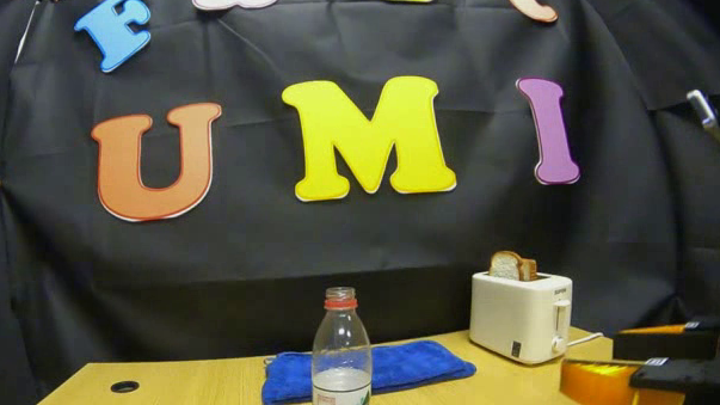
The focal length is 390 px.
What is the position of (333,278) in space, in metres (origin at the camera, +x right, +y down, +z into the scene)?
(-0.048, 0.163, 0.700)

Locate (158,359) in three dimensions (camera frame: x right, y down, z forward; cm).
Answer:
(-39.8, 35.5, 61.7)

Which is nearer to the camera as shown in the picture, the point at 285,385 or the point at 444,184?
the point at 285,385

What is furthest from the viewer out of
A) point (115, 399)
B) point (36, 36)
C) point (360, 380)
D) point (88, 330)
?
point (36, 36)

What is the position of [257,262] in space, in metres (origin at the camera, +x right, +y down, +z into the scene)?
(-0.191, 0.126, 0.676)

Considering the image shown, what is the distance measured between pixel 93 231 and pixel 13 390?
446 millimetres

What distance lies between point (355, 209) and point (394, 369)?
1.139 feet

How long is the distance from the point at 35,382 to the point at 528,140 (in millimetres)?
1287

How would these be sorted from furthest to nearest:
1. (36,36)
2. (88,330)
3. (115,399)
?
(36,36), (88,330), (115,399)

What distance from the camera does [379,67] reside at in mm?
808

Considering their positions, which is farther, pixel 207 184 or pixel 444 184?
pixel 444 184

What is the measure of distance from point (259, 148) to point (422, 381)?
562 mm

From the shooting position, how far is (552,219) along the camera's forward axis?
82.1cm

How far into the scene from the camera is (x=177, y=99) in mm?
733

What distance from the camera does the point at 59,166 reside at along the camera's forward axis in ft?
2.06

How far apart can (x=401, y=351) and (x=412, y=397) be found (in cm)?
13.6

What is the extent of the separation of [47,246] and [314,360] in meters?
0.69

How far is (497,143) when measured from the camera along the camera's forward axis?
820 millimetres

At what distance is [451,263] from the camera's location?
756 mm

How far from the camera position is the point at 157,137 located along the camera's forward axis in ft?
2.30

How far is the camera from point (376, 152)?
2.506ft

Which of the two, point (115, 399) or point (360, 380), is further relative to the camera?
point (115, 399)

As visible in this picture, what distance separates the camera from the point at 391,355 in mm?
589
